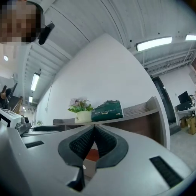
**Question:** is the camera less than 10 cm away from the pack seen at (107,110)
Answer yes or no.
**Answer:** no

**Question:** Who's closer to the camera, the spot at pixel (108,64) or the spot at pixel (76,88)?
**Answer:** The spot at pixel (108,64), I think.

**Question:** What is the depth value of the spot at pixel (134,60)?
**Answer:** Somewhere near 38.5 cm.

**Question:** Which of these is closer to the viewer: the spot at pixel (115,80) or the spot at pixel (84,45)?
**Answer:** The spot at pixel (115,80) is closest.

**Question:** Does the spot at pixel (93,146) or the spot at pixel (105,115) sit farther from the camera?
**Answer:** I'd go with the spot at pixel (93,146).

